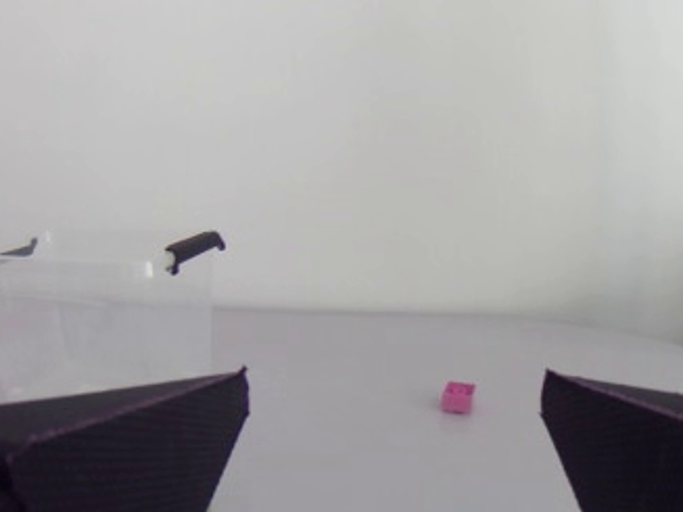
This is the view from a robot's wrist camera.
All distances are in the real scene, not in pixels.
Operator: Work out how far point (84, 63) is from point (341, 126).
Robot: 53.3 centimeters
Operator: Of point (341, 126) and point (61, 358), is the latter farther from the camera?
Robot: no
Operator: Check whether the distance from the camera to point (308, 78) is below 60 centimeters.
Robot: no
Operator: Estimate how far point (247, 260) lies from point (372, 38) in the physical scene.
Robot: 43.2 centimeters
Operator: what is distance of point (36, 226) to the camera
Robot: 85.0 centimeters
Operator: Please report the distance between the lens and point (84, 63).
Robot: 77.9 centimeters
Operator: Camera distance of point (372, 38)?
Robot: 73.2 centimeters
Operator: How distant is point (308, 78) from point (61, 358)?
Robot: 56.9 centimeters
